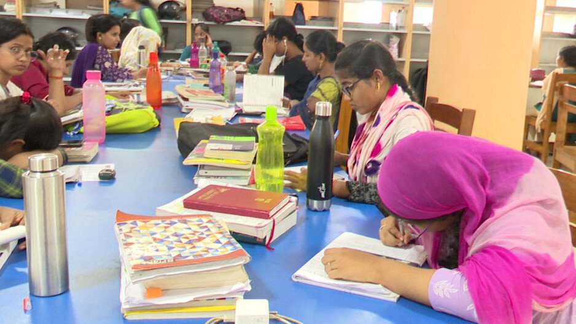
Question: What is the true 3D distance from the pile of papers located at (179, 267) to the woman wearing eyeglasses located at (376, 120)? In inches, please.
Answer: 43.3 in

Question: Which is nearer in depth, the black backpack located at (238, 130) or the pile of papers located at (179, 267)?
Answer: the pile of papers

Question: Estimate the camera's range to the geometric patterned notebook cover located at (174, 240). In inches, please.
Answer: 64.2 in

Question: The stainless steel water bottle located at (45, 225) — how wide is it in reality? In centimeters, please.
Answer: 6.9 cm

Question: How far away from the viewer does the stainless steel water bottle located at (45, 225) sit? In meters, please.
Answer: 1.523 m

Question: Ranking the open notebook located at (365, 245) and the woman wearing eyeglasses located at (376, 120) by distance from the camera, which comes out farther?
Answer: the woman wearing eyeglasses

